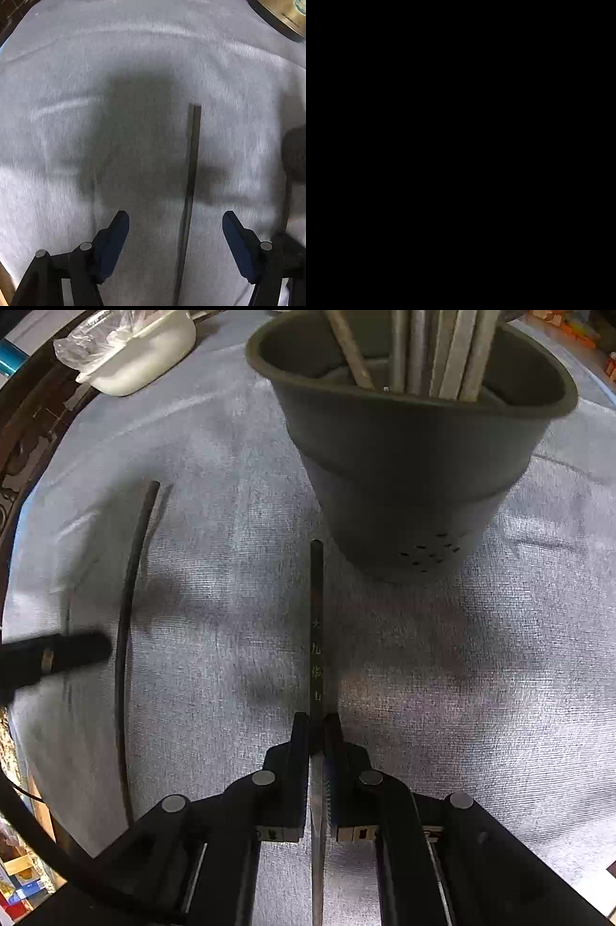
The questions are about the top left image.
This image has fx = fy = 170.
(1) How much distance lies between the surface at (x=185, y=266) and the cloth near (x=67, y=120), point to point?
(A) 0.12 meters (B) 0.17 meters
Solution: B
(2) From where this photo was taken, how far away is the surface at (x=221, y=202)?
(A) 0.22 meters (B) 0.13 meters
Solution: B
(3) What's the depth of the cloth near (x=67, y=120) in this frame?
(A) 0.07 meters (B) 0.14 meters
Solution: B
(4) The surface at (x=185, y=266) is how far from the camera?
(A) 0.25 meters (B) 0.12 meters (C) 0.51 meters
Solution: B
